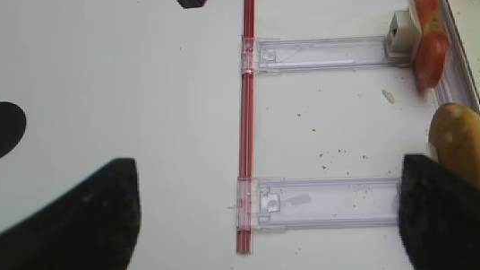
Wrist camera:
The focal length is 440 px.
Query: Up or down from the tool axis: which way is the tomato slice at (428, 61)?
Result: Down
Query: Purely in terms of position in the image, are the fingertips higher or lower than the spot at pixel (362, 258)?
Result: Higher
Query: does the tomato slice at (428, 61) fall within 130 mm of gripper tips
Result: No
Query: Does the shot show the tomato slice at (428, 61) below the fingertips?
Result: No
